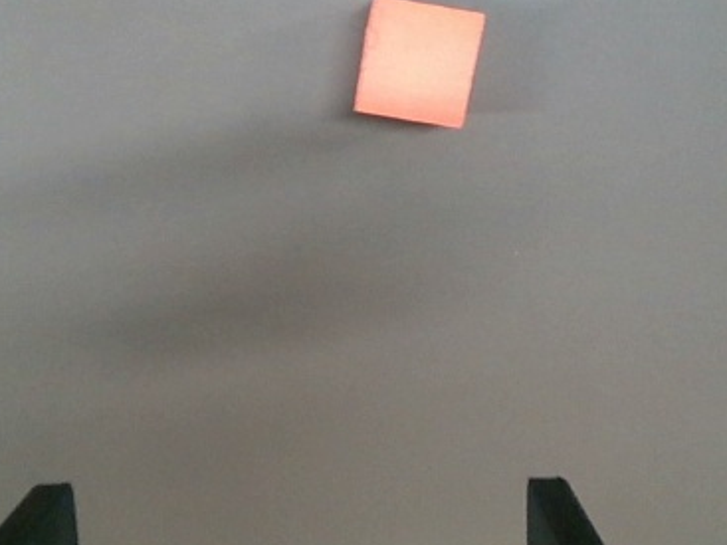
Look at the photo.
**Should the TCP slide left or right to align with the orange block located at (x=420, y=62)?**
Right, as far as I can tell.

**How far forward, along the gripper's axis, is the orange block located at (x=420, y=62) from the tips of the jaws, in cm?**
Around 27.1 cm to go.

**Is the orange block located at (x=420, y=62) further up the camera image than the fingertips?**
Yes.

